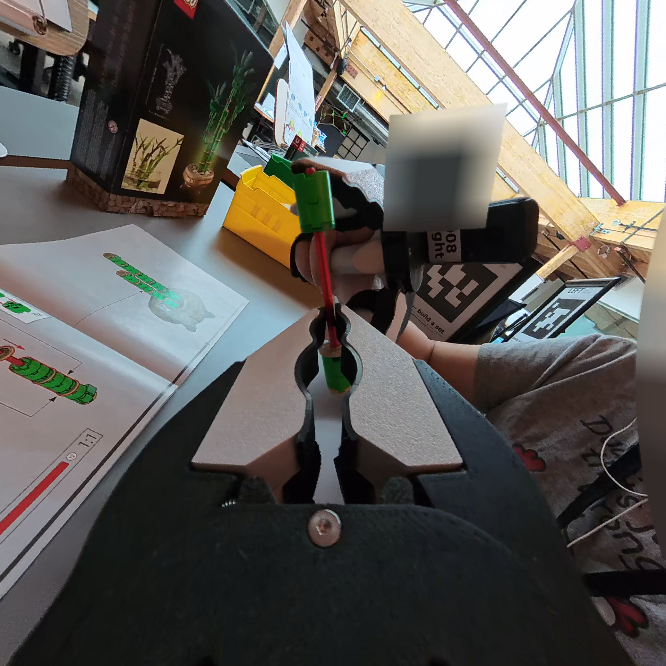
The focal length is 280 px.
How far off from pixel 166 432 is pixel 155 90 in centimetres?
39.6

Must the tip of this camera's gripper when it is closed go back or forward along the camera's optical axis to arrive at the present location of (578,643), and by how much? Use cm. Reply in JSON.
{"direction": "back", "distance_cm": 11.4}

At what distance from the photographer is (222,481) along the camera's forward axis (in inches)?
2.41

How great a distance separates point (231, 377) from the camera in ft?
0.293

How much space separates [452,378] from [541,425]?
0.125m

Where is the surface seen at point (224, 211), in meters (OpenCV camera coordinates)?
(-0.231, -0.258, 0.594)

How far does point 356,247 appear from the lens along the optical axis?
220 mm

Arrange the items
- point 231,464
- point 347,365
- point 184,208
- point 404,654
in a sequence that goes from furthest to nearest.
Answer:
point 184,208, point 347,365, point 231,464, point 404,654

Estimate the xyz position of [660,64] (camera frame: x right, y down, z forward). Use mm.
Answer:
(4520, -3706, 3859)

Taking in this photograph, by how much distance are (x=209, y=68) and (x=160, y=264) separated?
23.9 centimetres

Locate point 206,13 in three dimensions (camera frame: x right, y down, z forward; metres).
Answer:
(-0.130, -0.331, 0.289)

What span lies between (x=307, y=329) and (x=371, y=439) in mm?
55

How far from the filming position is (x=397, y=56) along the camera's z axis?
15.665 ft

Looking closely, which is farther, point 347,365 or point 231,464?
point 347,365

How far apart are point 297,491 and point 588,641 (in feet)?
0.769

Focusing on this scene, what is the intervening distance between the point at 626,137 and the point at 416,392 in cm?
774.9

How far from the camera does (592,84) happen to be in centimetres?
491.2

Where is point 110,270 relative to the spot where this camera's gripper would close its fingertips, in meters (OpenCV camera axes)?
(-0.229, -0.050, 0.136)

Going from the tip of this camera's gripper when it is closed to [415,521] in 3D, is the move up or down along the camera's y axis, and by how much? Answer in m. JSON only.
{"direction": "down", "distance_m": 0.049}

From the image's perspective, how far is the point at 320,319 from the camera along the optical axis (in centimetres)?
12.1

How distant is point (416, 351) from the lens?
17.75 inches

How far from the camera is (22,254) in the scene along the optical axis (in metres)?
0.236

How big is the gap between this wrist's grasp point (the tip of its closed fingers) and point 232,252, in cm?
39.8

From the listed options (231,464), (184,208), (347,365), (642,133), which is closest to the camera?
(231,464)

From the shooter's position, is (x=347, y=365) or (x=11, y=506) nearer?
(x=347, y=365)

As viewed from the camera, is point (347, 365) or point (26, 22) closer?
point (347, 365)

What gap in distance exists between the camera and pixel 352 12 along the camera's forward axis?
471.2 cm
